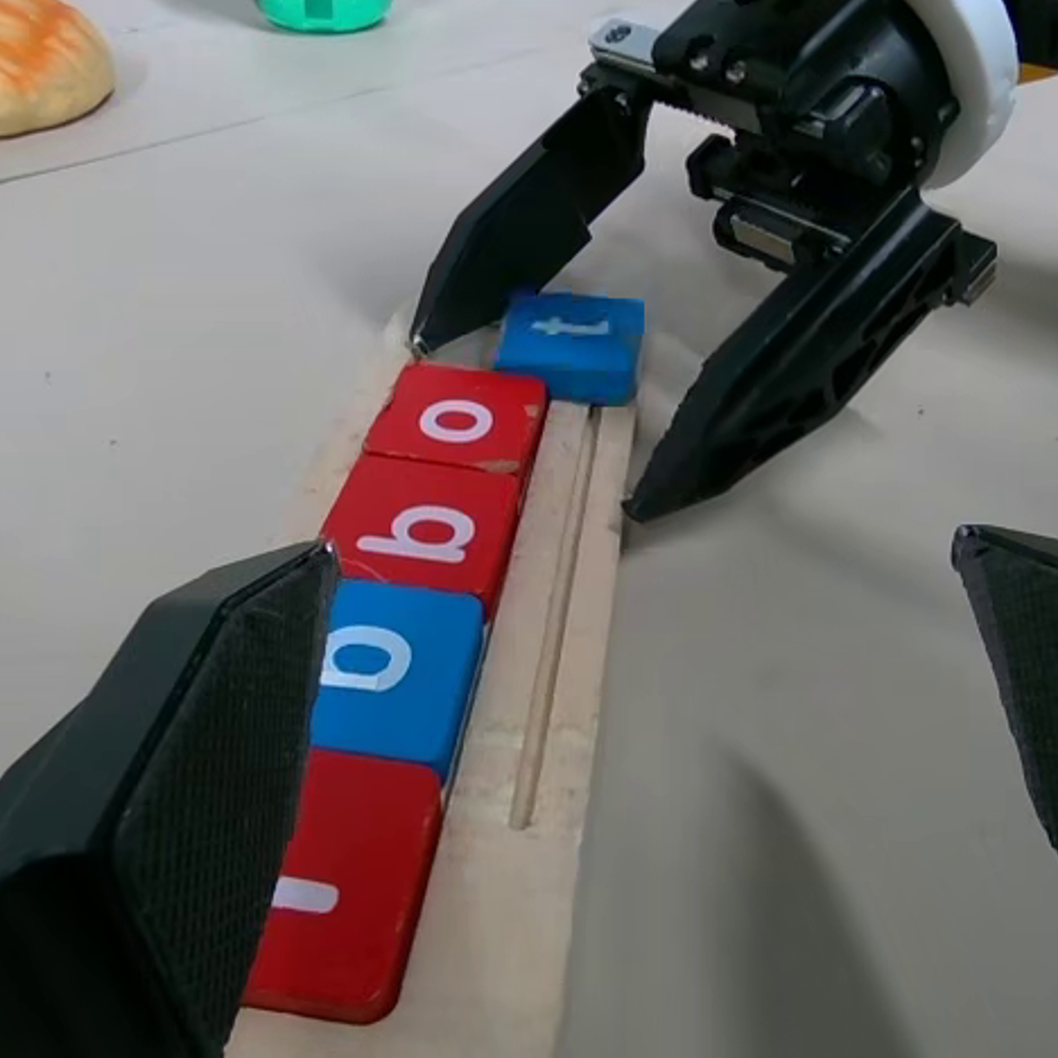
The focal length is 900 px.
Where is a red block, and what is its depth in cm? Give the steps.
Position in the image: (337, 934)
Endpoints: (317, 1015), (380, 760)
Size in the image = sqrt((380 - 317)^2 + (1015 - 760)^2) = 263 px
Actual size ≈ 3.3 cm
Distance = focal length * actual size / size in the image = 900 * 3.3 / 263 = 11.3 cm
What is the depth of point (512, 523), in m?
0.17
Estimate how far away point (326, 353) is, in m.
0.21
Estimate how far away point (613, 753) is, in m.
0.14
